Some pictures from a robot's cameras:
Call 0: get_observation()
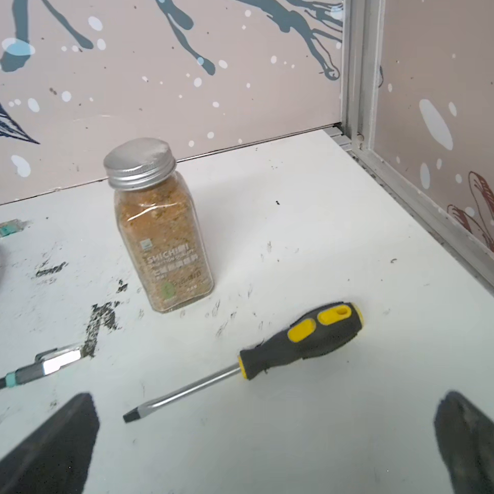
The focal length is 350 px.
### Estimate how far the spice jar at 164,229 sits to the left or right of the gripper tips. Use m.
left by 0.07

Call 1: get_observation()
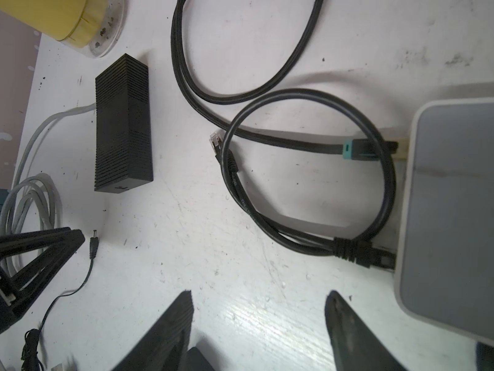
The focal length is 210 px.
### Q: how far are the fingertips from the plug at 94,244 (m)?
0.28

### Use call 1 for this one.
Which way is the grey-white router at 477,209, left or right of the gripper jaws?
right

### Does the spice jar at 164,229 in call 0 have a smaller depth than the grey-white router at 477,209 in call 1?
No

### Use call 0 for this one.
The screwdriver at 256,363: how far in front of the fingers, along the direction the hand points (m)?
0.09

